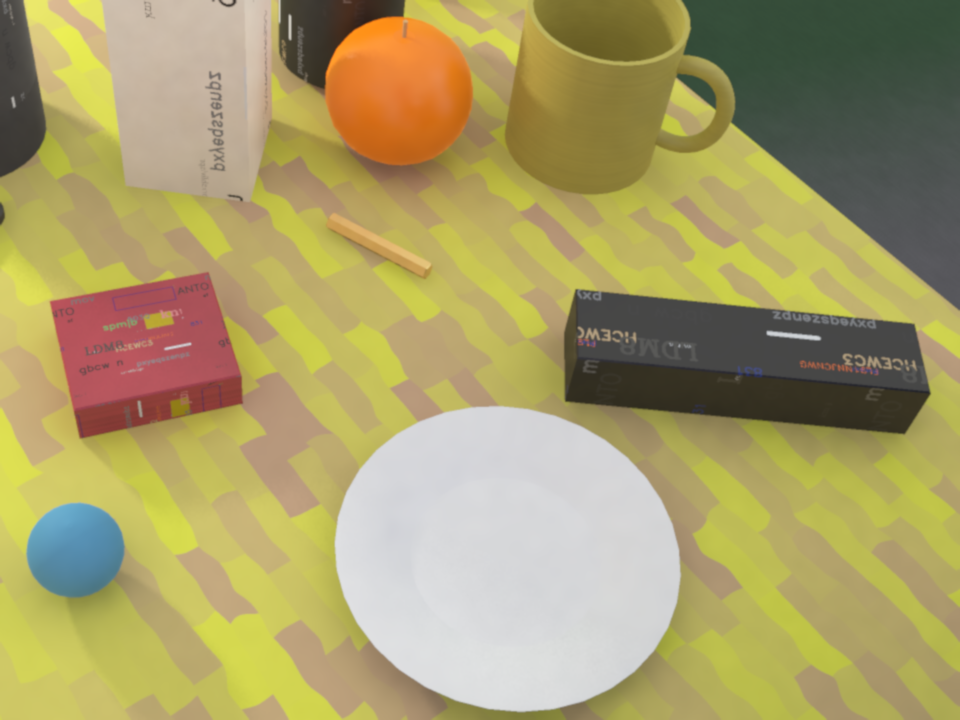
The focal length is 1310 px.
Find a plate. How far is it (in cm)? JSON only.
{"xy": [507, 558], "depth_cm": 59.4}
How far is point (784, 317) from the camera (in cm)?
66.3
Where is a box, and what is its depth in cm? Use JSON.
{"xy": [743, 362], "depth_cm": 64.1}
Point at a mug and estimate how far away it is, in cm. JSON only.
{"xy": [600, 102], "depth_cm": 70.2}
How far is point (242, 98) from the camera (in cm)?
66.2
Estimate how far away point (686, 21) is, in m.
0.71
